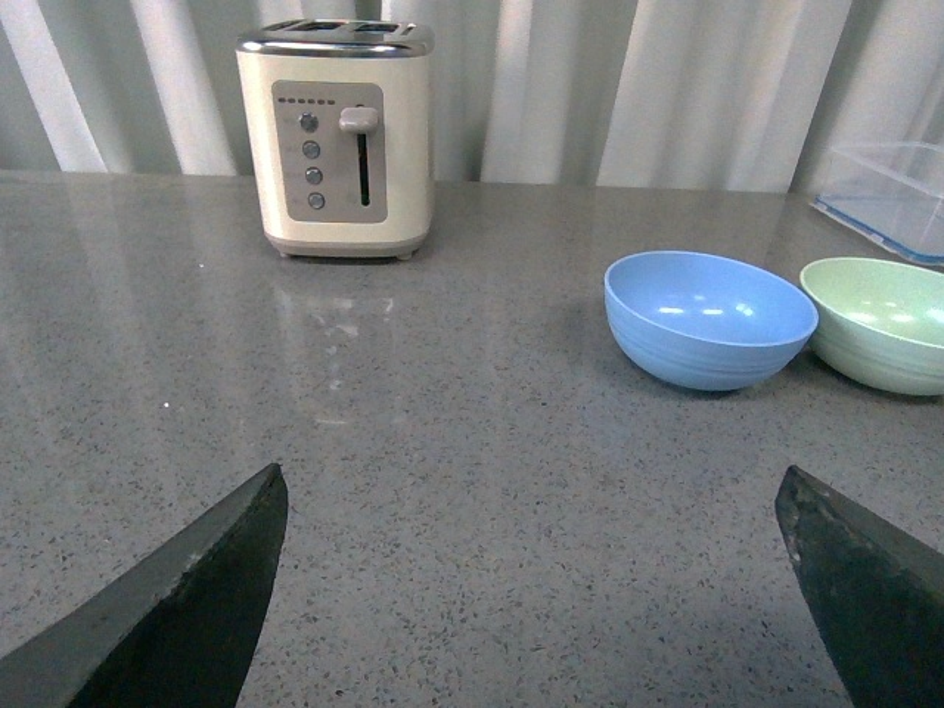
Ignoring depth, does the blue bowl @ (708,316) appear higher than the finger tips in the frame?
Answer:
Yes
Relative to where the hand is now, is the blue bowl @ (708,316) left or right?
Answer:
Right
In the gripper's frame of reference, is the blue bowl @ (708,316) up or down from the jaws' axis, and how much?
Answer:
Down: 12.1 cm
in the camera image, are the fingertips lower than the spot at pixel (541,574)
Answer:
No
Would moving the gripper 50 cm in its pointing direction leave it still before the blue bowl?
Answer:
No
